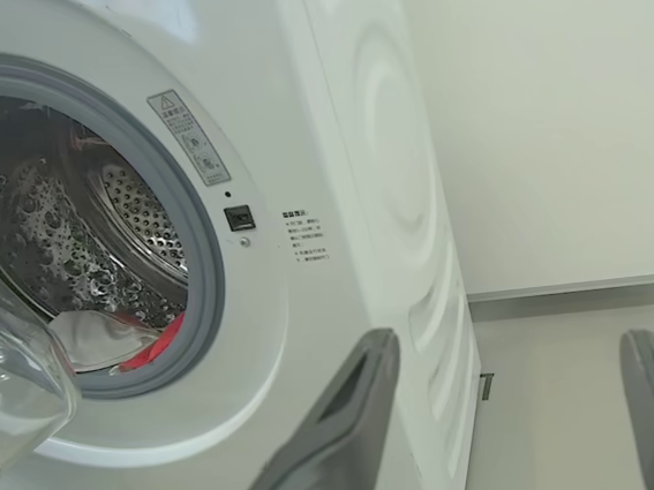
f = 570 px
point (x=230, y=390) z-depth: 0.600 metres
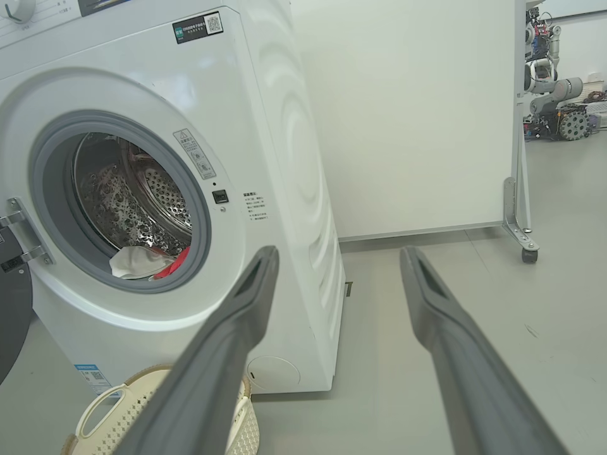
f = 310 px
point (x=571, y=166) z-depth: 1.549 metres
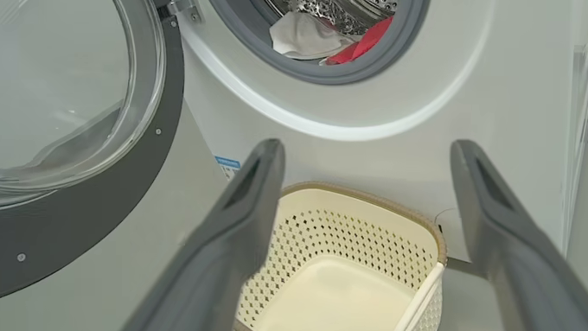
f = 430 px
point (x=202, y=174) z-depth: 1.026 metres
